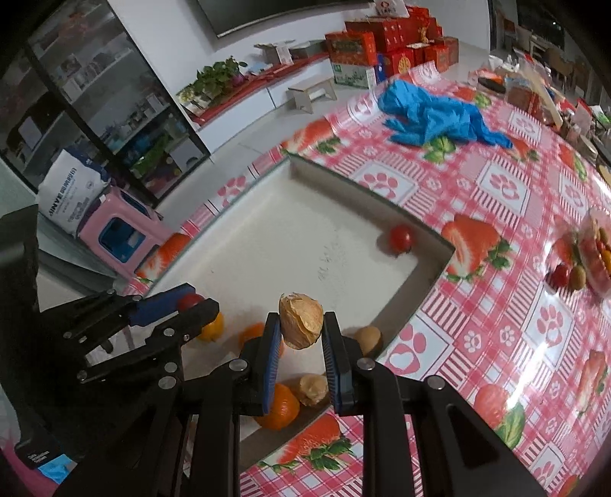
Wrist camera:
1. Looking at the papery tan husked fruit @ x=300, y=311, how wide is it (cm)? Just the number.
2.1
2. Guess how far the cherry tomato @ x=400, y=239 is from the lens. I need it in cm. Just the number.
19.1
